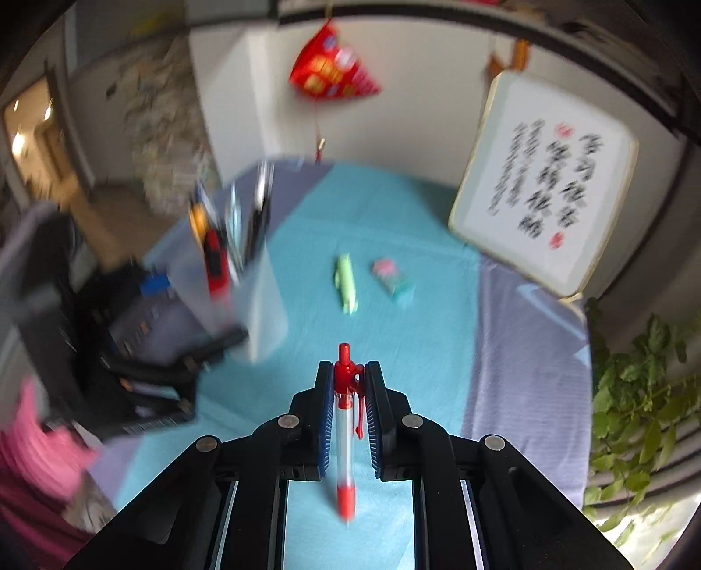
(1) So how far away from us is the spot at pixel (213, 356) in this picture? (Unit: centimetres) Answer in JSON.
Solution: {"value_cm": 15.4}
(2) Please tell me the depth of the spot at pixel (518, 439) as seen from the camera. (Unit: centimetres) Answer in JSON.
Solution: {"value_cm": 16.8}
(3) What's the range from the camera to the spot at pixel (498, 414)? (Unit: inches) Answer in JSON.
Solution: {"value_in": 7.3}
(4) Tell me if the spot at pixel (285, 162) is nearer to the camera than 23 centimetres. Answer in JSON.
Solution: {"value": false}
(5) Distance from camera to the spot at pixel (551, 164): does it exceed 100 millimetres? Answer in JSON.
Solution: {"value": true}
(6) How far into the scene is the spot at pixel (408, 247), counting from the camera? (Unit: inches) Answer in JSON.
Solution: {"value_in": 12.0}
